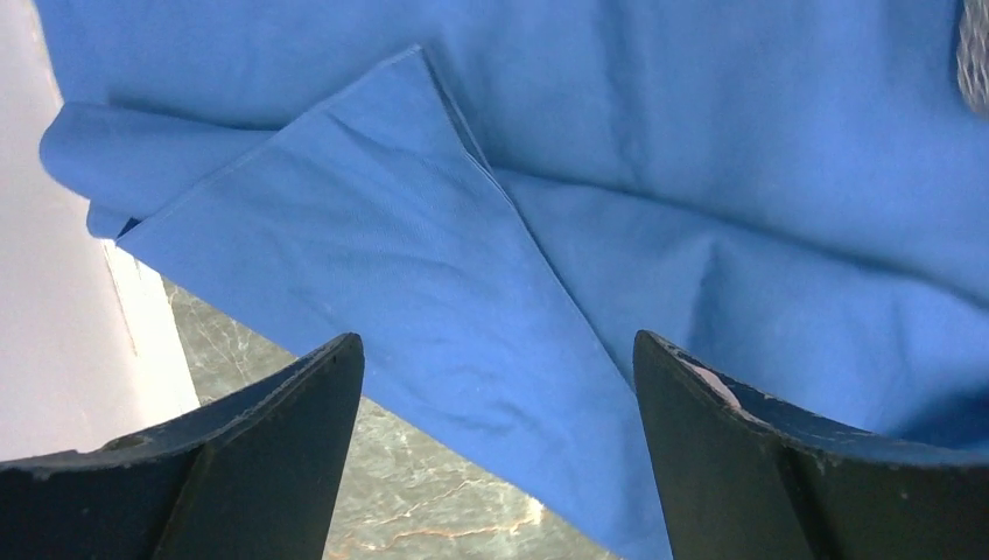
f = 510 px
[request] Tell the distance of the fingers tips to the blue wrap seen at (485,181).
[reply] approx. 109 millimeters
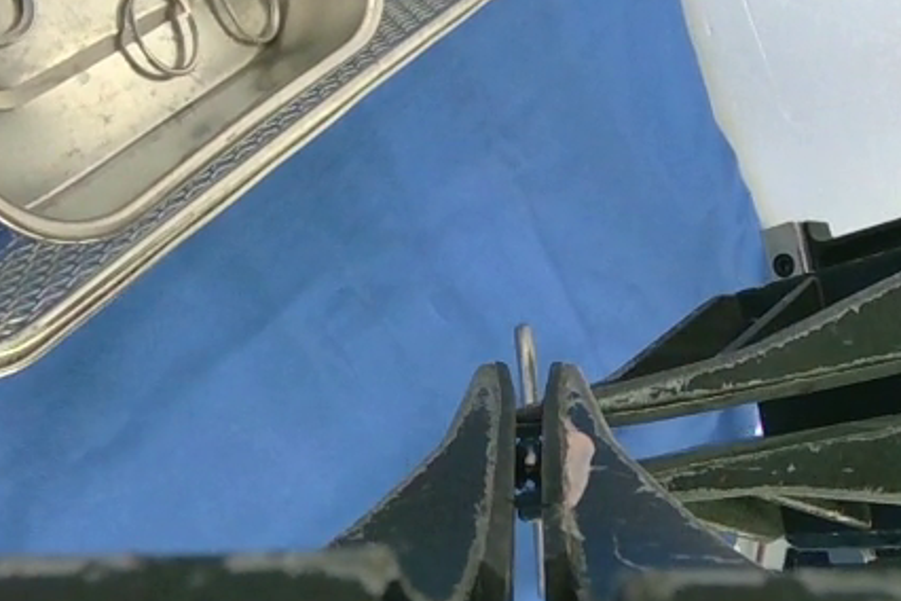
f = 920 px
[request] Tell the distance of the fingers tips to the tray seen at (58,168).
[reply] approx. 176 millimeters
